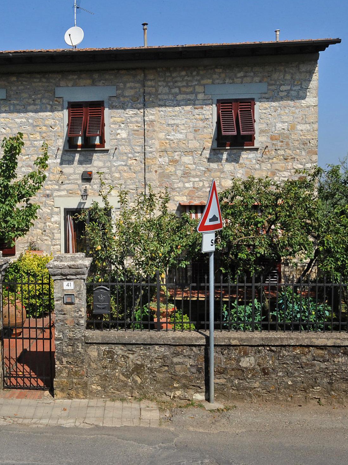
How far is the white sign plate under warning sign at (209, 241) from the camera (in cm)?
614.5
